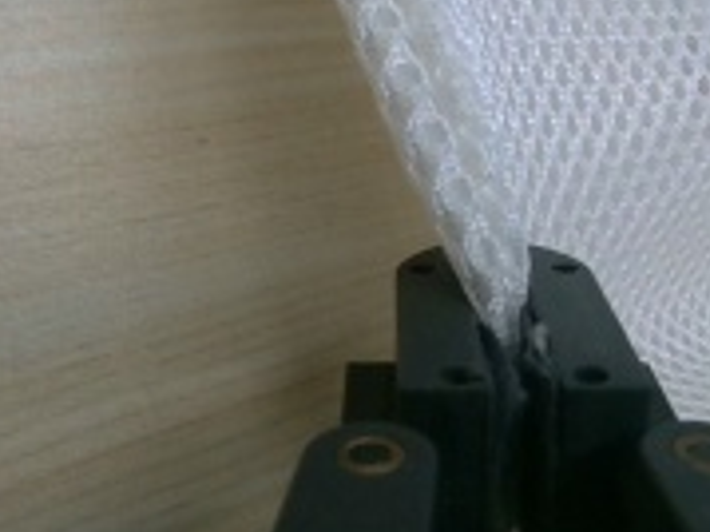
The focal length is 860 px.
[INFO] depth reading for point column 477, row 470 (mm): 77
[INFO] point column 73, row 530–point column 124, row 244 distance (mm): 35
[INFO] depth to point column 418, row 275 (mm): 104
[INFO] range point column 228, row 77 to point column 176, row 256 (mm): 26
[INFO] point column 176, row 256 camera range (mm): 114
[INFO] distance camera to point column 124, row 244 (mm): 110
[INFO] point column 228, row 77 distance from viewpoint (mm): 120
